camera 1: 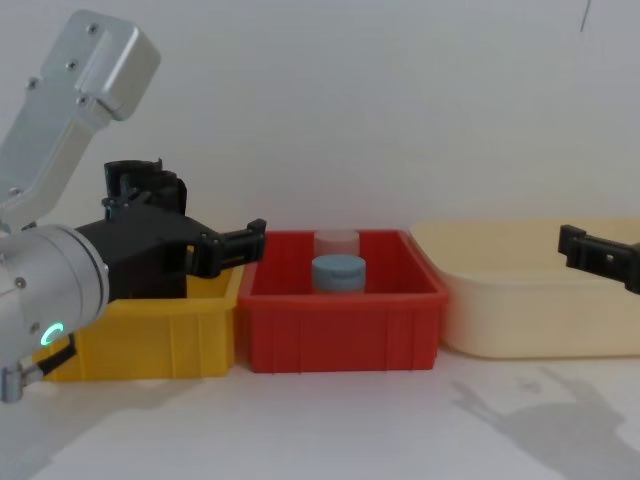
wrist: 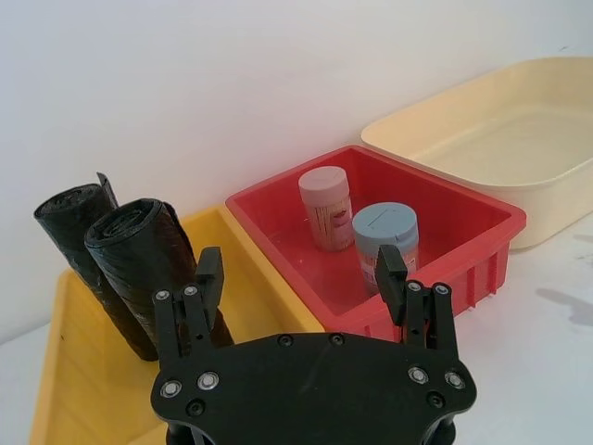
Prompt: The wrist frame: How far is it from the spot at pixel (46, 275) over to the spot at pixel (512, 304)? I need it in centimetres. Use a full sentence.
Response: Taking depth into account, the spot at pixel (46, 275) and the spot at pixel (512, 304) are 46 cm apart.

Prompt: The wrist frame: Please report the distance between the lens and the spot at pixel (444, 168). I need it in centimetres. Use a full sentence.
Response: The spot at pixel (444, 168) has a depth from the camera of 53 cm.

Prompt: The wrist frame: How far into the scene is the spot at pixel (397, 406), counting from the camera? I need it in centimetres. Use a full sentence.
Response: The spot at pixel (397, 406) sits 10 cm from the camera.

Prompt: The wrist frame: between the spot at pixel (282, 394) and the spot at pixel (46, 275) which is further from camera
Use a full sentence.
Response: Checking the spot at pixel (282, 394) against the spot at pixel (46, 275), the farther from the camera turns out to be the spot at pixel (46, 275).

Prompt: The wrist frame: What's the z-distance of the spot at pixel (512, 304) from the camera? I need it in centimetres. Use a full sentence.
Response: Along the camera's viewing axis, the spot at pixel (512, 304) is 31 cm out.

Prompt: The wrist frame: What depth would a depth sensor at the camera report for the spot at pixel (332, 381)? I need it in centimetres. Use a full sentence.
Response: The spot at pixel (332, 381) is at a depth of 11 cm.

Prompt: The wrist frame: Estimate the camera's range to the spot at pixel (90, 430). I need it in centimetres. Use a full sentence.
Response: The camera sees the spot at pixel (90, 430) at a depth of 24 cm.

